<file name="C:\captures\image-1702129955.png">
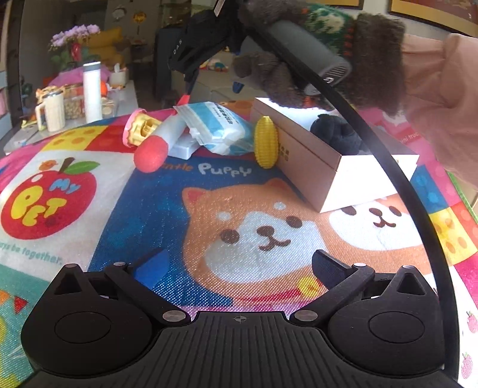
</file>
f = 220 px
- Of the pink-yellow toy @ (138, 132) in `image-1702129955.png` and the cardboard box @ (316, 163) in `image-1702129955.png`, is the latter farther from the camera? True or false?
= False
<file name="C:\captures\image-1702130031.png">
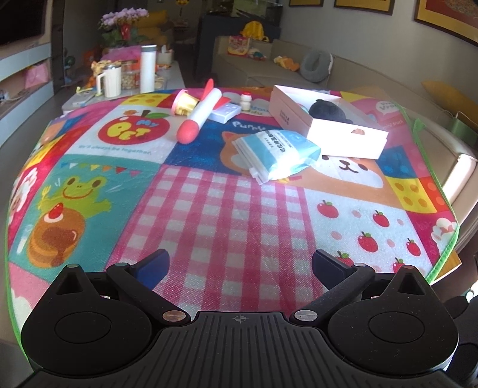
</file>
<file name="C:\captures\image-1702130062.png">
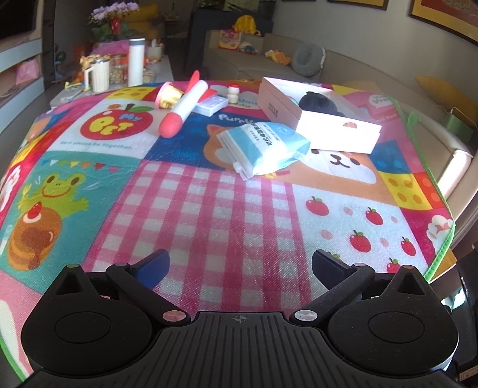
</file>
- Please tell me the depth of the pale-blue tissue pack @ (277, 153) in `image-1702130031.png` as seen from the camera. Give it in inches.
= 10.8
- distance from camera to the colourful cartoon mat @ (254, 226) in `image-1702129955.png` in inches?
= 7.7
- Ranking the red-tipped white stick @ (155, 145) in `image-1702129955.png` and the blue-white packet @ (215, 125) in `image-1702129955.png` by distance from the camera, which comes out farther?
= blue-white packet
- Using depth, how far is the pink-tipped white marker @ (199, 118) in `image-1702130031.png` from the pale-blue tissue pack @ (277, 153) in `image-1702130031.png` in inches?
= 6.0
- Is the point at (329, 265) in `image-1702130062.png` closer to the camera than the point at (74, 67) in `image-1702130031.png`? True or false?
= True
